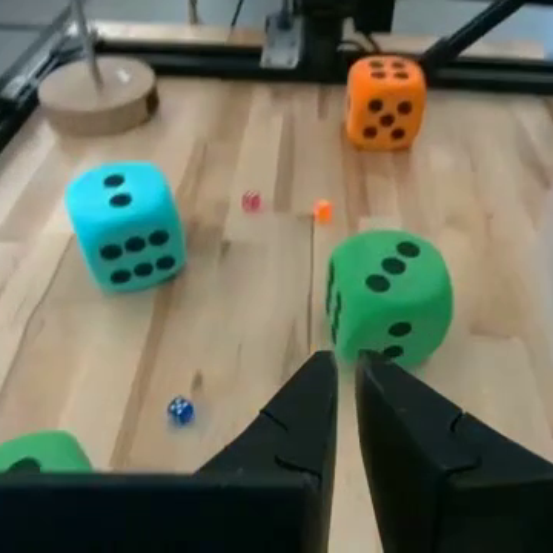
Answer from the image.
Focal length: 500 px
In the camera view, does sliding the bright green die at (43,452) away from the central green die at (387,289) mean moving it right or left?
left
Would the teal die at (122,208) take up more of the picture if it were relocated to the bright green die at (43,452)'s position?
yes
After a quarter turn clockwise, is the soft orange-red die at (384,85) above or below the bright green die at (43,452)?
below
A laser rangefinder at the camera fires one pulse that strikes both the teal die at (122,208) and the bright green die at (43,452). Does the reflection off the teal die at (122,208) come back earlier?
no
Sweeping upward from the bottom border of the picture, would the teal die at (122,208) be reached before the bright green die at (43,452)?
no
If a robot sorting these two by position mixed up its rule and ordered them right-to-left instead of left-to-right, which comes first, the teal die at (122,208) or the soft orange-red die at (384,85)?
the soft orange-red die
